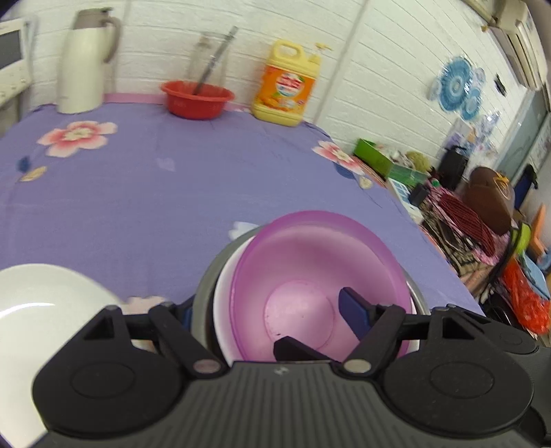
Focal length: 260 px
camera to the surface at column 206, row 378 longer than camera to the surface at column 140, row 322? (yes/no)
No.
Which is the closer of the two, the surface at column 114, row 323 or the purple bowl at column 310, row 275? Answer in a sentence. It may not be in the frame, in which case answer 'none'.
The surface at column 114, row 323 is nearer.
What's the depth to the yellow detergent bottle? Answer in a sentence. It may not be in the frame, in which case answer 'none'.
It's about 24.0 inches away.
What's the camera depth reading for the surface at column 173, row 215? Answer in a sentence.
It's roughly 11.2 inches from the lens.
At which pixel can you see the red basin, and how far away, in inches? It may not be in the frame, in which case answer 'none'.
column 196, row 103, 19.2 inches
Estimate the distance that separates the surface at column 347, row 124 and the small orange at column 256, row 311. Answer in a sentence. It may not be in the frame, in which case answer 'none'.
none
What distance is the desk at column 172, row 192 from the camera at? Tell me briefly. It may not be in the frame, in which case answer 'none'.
Roughly 12.3 inches.
